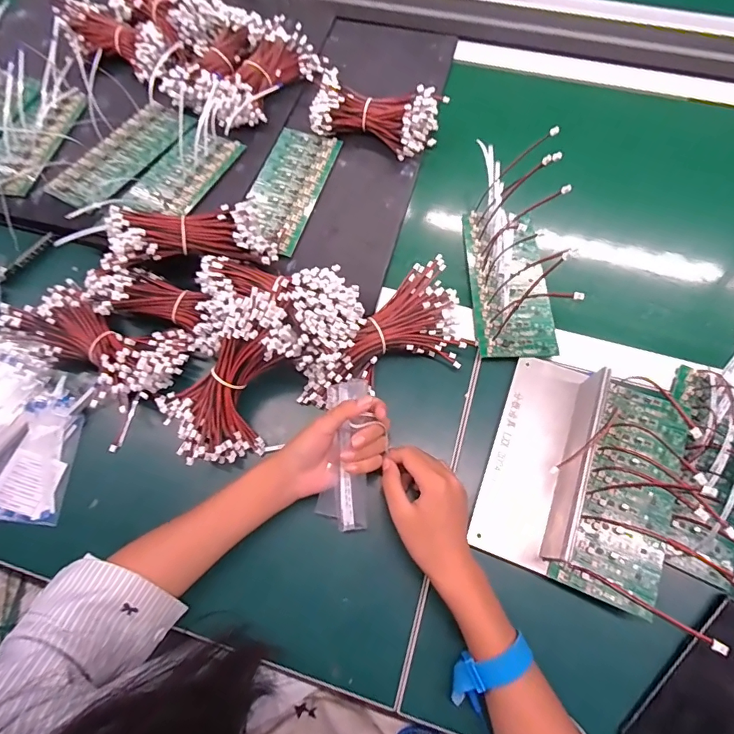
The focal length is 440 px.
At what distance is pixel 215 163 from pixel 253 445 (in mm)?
357

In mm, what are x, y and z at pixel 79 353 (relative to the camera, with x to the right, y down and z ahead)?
(-303, -14, 463)

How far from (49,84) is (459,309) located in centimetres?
60.7

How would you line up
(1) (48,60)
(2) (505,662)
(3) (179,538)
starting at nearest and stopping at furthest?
(2) (505,662)
(3) (179,538)
(1) (48,60)

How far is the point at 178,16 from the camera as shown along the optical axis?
1.848ft

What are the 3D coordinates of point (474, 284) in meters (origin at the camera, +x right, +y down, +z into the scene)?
(0.122, -0.094, 0.497)

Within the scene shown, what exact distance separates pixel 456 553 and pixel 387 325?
0.222 m

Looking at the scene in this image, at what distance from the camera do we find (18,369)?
462mm

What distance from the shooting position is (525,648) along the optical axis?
34.8 centimetres

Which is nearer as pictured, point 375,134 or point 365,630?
point 365,630

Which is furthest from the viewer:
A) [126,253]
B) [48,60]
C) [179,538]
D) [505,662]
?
[48,60]

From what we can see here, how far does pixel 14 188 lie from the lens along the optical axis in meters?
0.528

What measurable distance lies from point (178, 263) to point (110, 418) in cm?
18.3

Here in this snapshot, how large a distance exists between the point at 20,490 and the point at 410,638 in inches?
15.79

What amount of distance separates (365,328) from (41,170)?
0.459m

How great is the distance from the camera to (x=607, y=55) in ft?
2.529

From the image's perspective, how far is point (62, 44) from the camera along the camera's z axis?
1.887 ft

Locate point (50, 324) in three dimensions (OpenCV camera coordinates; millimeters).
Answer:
(-325, -44, 450)

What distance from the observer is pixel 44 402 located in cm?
45.4

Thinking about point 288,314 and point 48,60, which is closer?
point 288,314

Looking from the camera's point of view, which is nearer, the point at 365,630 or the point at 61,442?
the point at 365,630

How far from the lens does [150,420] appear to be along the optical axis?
0.471 m

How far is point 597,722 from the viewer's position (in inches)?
14.13
